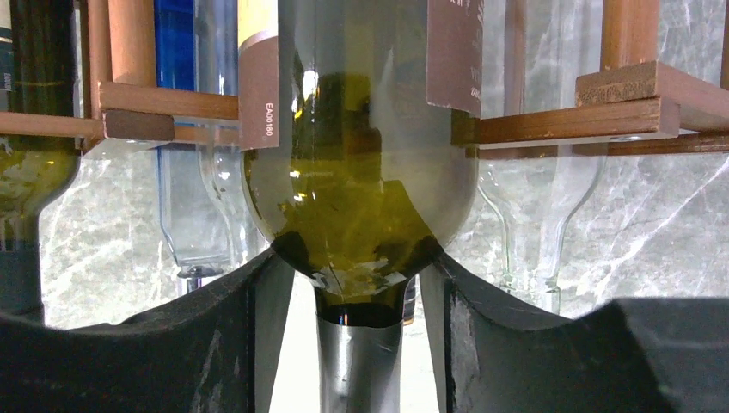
Q1. What's the range from the camera to the wine bottle at (362, 172)?
A1. 0.095 m

Q2. Say which is nearer to the lens: the surface at (603, 260) or the surface at (82, 203).
A2. the surface at (603, 260)

Q3. how far away is the surface at (339, 253) from the camera in this shot
A3. 0.102 m

Q4. Depth of the surface at (374, 101) from the viewer?
A4. 0.092 m

Q5. Give me the depth of the surface at (310, 239).
A5. 0.103 m

Q6. Work out how far the wine bottle at (362, 172) is from the surface at (339, 253).
A6. 0.024 m

Q7. In this picture, how far from the camera is the surface at (141, 173)?
A7. 0.374 m

